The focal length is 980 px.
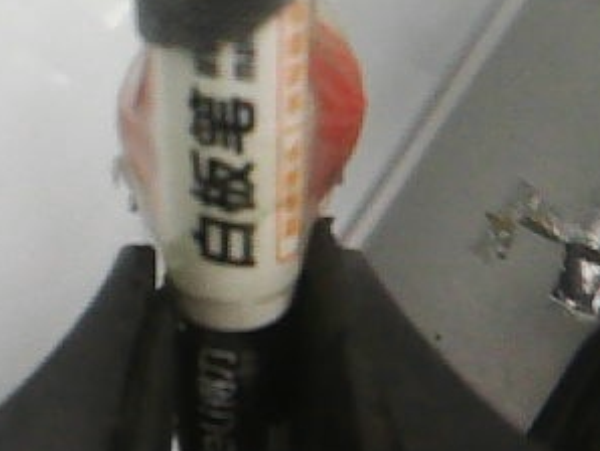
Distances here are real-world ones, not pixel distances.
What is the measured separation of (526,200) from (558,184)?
4.5cm

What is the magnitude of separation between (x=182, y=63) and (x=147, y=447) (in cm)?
3.5

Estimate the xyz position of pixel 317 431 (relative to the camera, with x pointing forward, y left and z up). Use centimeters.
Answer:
(10.6, -0.2, -2.1)

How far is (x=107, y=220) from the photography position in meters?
0.320

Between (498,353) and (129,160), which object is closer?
(129,160)

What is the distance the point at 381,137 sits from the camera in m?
0.388

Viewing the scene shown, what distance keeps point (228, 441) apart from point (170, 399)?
0.049 ft

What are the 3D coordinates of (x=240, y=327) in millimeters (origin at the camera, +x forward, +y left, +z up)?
(110, 7, -11)

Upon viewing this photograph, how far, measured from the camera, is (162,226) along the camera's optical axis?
0.107 m

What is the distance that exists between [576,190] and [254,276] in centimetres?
117.9

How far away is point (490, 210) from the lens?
1.226 meters

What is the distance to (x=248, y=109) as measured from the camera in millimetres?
97

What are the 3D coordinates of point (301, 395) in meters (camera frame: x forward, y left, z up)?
(0.115, 0.000, -0.019)

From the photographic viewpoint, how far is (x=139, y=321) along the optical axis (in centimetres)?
10.2

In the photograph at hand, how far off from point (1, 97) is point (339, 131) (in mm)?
186

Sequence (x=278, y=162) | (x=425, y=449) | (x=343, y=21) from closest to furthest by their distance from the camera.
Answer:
(x=425, y=449), (x=278, y=162), (x=343, y=21)

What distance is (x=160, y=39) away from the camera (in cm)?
9.2

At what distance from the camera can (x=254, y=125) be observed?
3.85 inches

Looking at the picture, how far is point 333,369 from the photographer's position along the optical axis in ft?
0.326

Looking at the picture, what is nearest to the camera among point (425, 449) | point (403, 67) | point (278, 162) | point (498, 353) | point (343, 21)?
point (425, 449)

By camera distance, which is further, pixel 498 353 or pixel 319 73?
pixel 498 353

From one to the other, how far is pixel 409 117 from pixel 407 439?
0.320 metres

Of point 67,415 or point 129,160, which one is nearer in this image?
point 67,415
